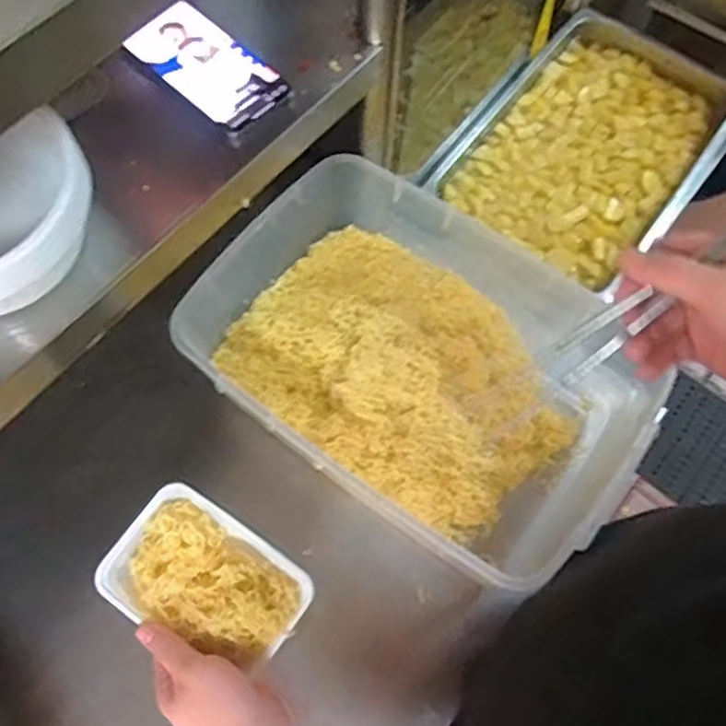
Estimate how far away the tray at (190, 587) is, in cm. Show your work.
Opposite edges: (127, 528), (283, 643)
Physical size ≈ 16.8 cm
Size in pixels = √((283 − 127)² + (643 − 528)²) = 194 px
Focal length ≈ 680 px
Depth = focal length × physical size / size in pixels = 680 × 16.8 / 194 = 58.9 cm
